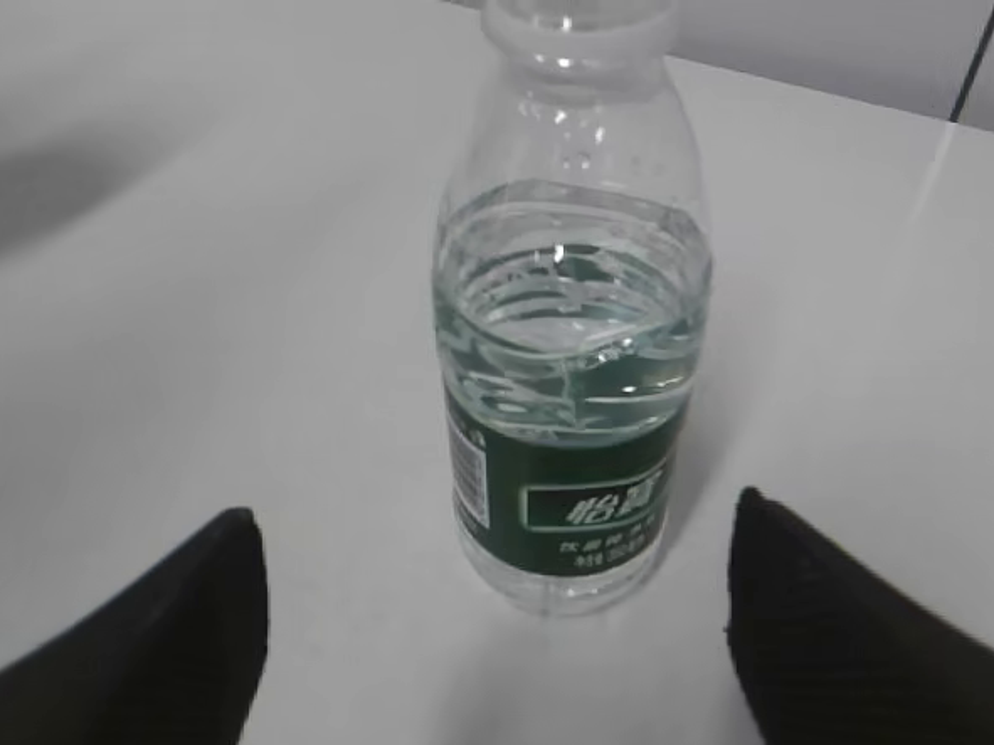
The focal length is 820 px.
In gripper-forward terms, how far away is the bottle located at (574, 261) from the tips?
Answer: The bottle located at (574, 261): 0.053 m.
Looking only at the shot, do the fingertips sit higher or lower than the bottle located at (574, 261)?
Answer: In the shot, the fingertips appear lower than the bottle located at (574, 261).
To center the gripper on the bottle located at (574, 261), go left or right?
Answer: Should be right.
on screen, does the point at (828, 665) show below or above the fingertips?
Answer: In the image, the point at (828, 665) is below the fingertips.
